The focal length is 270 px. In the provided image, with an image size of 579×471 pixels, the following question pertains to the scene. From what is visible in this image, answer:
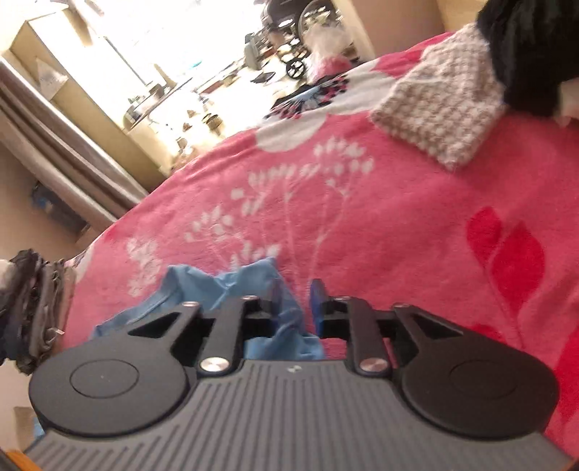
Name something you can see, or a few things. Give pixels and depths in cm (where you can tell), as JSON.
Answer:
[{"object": "folded checked cloth", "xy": [438, 105], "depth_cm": 19.3}, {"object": "blue T-shirt", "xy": [203, 286], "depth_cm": 18.9}, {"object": "black garment", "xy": [524, 47]}]

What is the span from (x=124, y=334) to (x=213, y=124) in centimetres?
249.1

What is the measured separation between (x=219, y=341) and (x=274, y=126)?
0.335m

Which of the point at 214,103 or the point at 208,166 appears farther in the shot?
the point at 214,103

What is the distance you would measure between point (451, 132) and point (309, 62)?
4.766 ft

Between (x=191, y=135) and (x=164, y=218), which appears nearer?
(x=164, y=218)

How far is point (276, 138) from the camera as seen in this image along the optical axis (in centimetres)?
32.6

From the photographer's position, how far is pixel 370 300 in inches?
6.22

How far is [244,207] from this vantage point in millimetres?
274

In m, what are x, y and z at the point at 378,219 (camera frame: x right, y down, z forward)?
(0.060, -0.012, 0.188)

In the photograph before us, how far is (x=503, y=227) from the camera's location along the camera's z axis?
13.6 centimetres

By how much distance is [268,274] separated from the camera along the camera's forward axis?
176 millimetres

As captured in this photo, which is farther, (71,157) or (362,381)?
(71,157)

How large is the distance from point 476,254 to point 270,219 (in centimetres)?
17.1

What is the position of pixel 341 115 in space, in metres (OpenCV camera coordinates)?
(0.053, -0.142, 0.290)

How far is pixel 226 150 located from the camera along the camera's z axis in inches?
14.70

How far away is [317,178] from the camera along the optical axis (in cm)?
24.5

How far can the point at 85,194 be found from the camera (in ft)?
3.813
